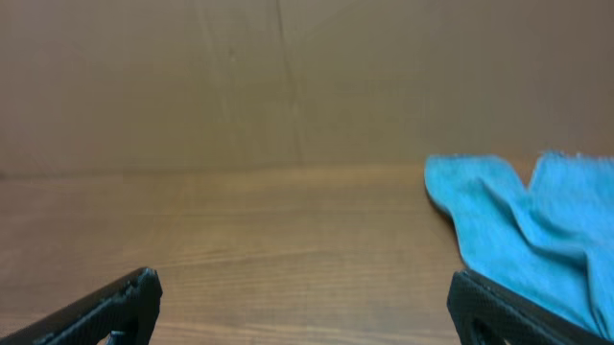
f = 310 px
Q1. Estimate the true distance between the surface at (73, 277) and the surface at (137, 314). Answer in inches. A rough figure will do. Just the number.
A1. 20

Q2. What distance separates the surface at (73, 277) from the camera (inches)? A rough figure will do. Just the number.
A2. 18

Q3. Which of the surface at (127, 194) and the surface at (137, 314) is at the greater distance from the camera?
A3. surface at (127, 194)

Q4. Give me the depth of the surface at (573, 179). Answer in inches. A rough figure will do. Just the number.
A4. 20

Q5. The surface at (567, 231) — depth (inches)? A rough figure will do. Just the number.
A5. 14

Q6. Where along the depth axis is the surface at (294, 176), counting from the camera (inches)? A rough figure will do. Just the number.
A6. 25

